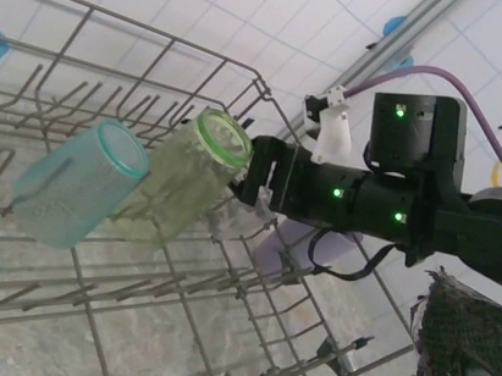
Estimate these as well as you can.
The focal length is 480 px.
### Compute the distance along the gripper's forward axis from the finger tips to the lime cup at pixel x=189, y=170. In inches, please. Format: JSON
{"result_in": 11.1}

